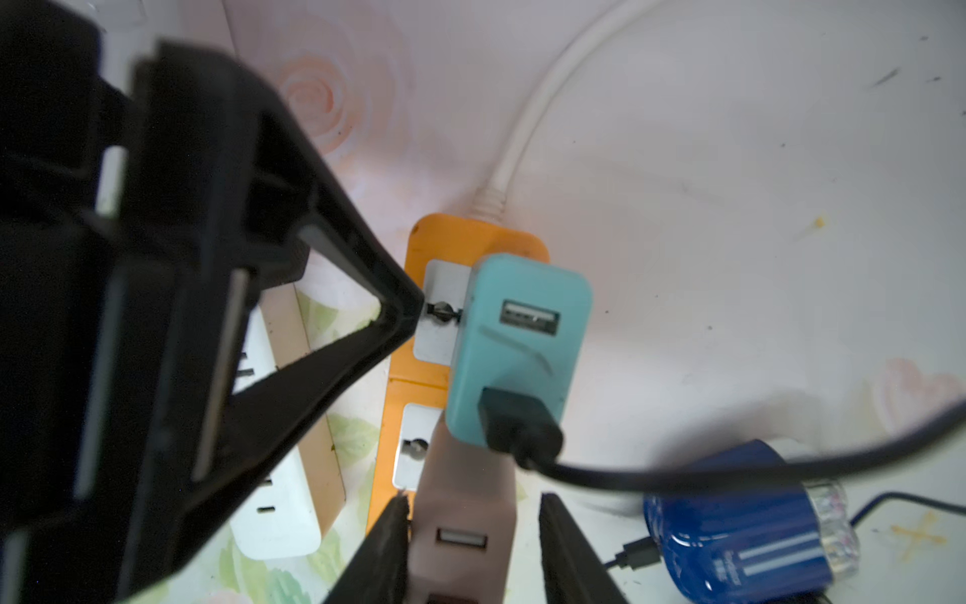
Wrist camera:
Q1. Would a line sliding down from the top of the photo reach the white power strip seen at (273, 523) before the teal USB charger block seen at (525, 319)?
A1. No.

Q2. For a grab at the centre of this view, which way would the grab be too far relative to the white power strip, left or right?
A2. Right.

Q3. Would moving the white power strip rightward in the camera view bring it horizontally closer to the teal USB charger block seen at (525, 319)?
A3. Yes.

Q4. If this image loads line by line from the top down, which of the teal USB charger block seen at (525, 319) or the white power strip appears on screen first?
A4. The teal USB charger block.

